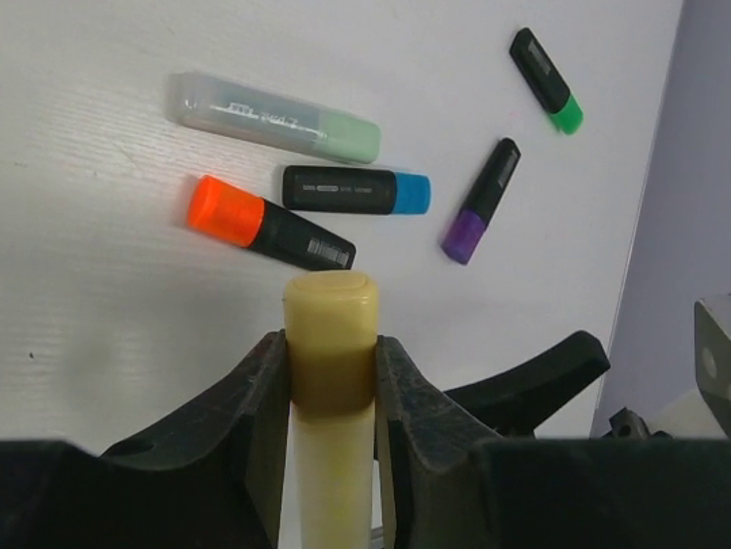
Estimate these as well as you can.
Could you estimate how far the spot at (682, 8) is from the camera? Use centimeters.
Depth: 66.3 cm.
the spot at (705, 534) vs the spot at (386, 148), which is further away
The spot at (386, 148) is the more distant one.
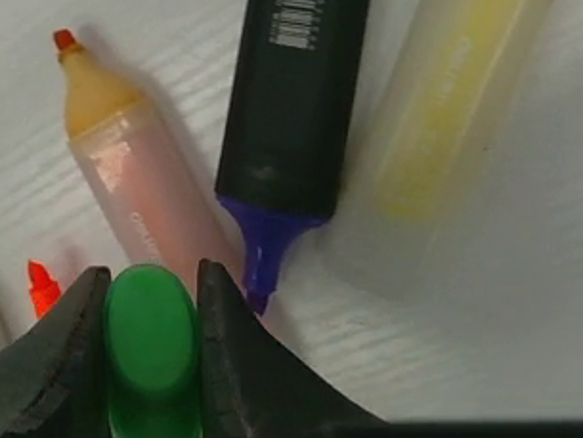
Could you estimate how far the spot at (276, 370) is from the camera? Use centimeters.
Depth: 9.4 cm.
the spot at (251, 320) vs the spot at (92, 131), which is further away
The spot at (92, 131) is the more distant one.
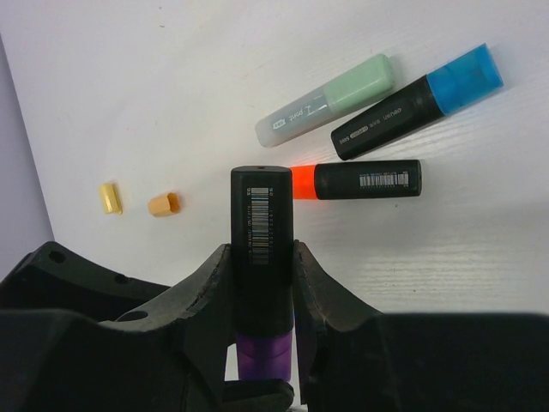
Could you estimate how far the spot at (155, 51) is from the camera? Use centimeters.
Depth: 36.4 cm.
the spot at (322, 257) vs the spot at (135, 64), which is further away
The spot at (135, 64) is the more distant one.
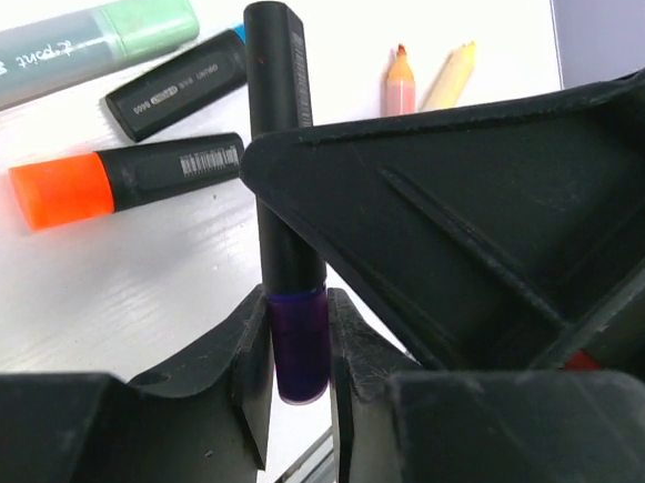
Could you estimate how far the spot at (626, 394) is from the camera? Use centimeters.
Depth: 3.4 cm.
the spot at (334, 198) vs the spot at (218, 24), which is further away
The spot at (218, 24) is the more distant one.
